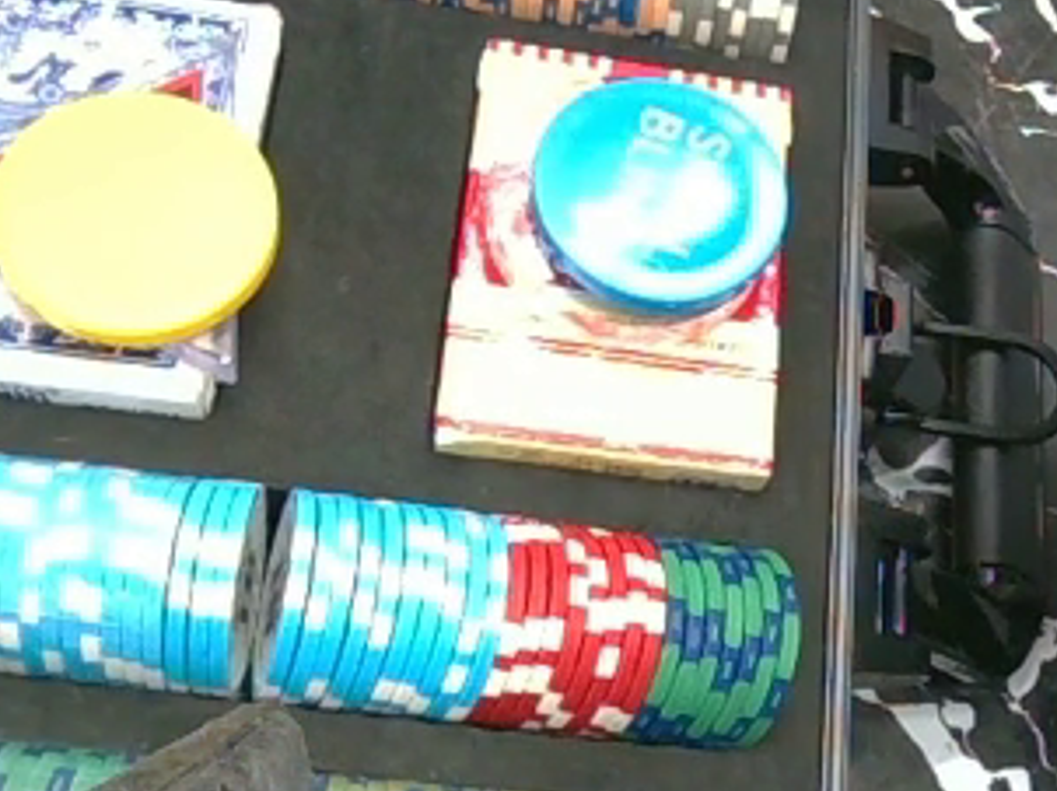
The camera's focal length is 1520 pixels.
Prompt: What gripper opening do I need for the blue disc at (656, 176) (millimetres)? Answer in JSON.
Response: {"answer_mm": 49}

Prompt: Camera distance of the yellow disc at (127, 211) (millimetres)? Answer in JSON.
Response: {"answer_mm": 270}

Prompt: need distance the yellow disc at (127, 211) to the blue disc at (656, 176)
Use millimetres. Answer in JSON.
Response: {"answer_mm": 97}

